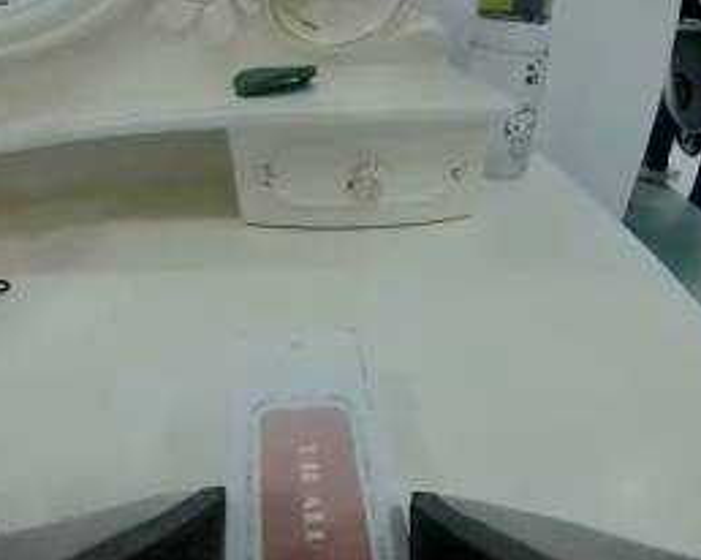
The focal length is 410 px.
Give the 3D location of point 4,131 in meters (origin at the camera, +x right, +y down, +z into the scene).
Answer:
(-0.255, -0.113, 0.237)

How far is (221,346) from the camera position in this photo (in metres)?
0.19

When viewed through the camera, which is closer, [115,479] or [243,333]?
[115,479]

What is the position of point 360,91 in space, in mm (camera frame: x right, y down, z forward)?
(7, -119, 246)

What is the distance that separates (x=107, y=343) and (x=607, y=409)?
0.24m

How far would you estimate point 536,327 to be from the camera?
20.4 cm

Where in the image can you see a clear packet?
(311, 517)

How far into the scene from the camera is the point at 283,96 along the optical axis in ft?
0.77

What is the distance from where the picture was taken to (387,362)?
18.7 cm

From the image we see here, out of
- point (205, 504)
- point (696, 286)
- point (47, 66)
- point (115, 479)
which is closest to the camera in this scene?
point (205, 504)

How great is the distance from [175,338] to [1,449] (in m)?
0.10

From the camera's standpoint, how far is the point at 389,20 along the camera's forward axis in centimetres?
30.0

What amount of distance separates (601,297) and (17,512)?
308 millimetres

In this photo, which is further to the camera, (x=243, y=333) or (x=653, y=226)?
(x=653, y=226)

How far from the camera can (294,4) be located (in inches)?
11.24

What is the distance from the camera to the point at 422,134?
0.24 meters

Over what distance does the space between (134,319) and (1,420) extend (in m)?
0.09

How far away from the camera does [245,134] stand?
0.794ft
